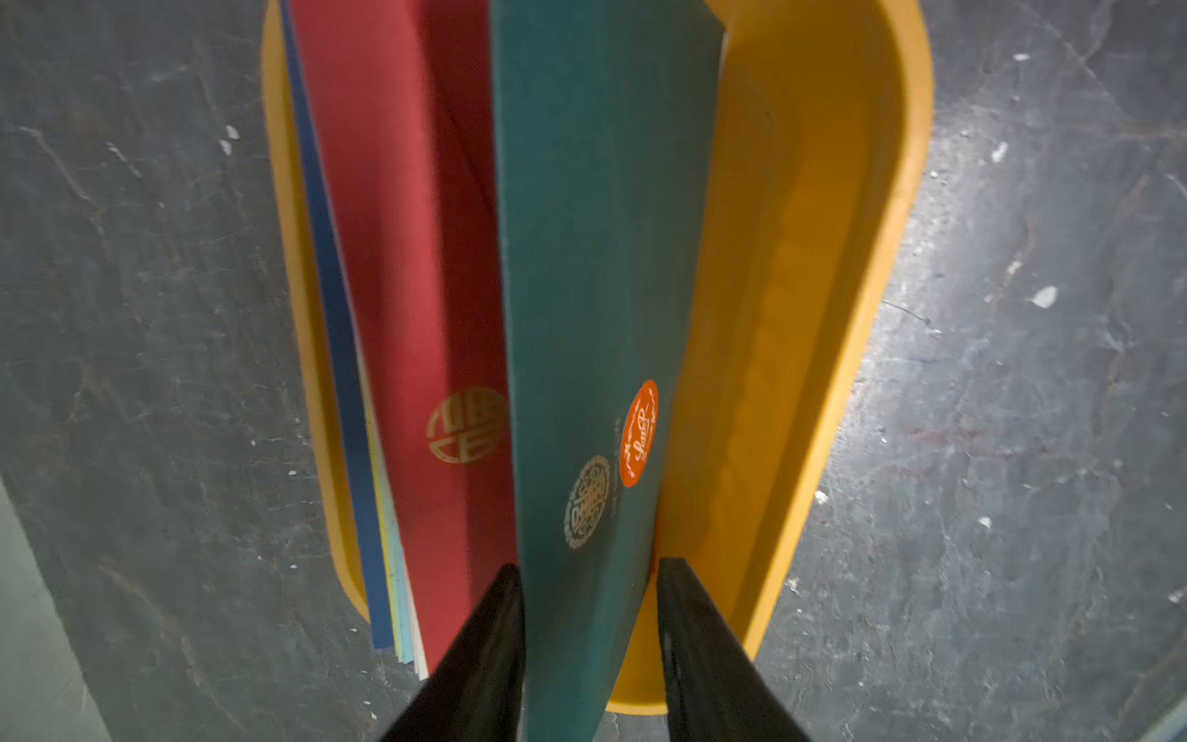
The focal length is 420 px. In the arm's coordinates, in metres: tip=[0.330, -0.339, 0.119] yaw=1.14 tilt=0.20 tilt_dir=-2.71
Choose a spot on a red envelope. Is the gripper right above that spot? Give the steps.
Red envelope: pixel (397, 258)
Where the gripper would land: (592, 586)
Error right in the image ~ -0.047 m
Error up in the image ~ 0.068 m
Image right, in the arm's axes = (cos(yaw), sin(yaw)) = (cos(1.14), sin(1.14)) = (0.418, 0.909)
Image up, in the arm's axes = (-sin(yaw), cos(yaw)) = (-0.909, 0.418)
Move = error right * image right + error up * image up = -0.047 * (0.418, 0.909) + 0.068 * (-0.909, 0.418) = (-0.081, -0.014) m
Target = tip + move = (0.330, -0.339) + (-0.081, -0.014) = (0.249, -0.353) m
Length of the move = sqrt((-0.081)**2 + (-0.014)**2) = 0.082 m
Lined up (within 0.02 m)? 0.082 >= 0.02, so no
